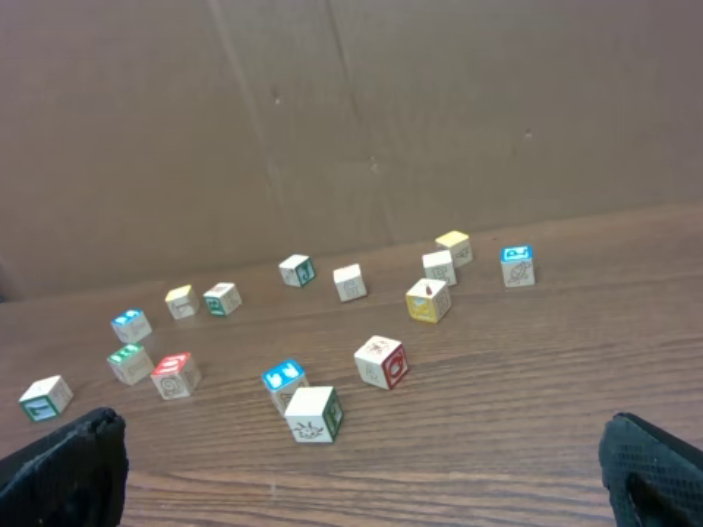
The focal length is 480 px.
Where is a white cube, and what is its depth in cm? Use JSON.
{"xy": [46, 400], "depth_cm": 47.3}
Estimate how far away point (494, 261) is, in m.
0.539
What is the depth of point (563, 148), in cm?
55.6
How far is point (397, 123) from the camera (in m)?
0.584
